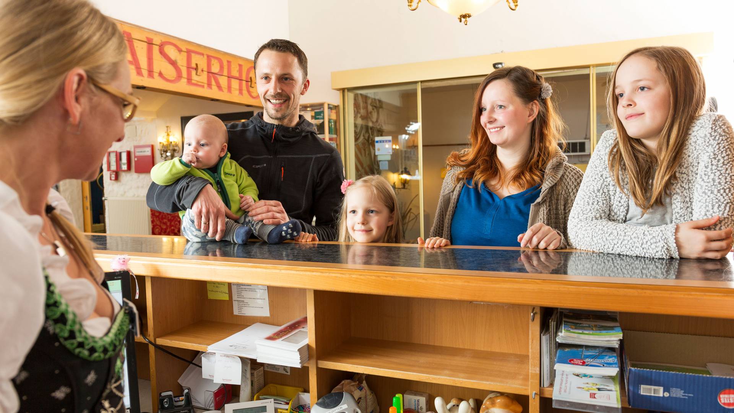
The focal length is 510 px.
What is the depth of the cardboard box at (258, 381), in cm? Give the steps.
Edges: (252, 364), (253, 397)
Actual span: about 10.4 cm
Apparent span = sqrt((253 - 252)^2 + (397 - 364)^2) = 33 px
Distance from the camera = focal length * actual span / apparent span = 510 * 10.4 / 33 = 160.7 cm
